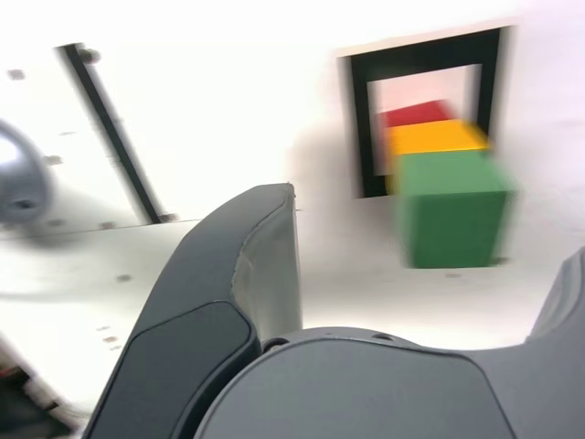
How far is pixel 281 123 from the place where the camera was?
256 mm

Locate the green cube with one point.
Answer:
[452, 215]

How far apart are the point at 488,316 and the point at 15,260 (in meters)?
0.482

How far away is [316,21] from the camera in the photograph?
8.57 inches

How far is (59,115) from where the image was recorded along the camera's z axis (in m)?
0.270

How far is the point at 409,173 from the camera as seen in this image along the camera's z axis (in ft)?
0.540

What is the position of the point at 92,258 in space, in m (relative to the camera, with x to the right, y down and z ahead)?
(-0.197, 0.038, 0.354)

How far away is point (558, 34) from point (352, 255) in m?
0.205

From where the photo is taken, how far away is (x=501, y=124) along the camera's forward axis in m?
0.240

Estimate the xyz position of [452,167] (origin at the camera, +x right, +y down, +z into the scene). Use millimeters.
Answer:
(75, -24, 163)

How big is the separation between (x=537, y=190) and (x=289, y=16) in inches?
8.55

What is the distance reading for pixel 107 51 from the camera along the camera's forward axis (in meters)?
0.241

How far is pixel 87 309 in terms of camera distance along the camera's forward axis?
1.316ft

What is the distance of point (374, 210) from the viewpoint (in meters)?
0.289

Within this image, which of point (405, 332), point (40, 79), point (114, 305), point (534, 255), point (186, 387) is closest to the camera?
point (186, 387)

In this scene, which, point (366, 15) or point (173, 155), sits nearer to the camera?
point (366, 15)

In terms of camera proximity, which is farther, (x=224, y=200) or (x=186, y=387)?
(x=224, y=200)

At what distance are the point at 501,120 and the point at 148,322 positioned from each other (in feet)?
0.836
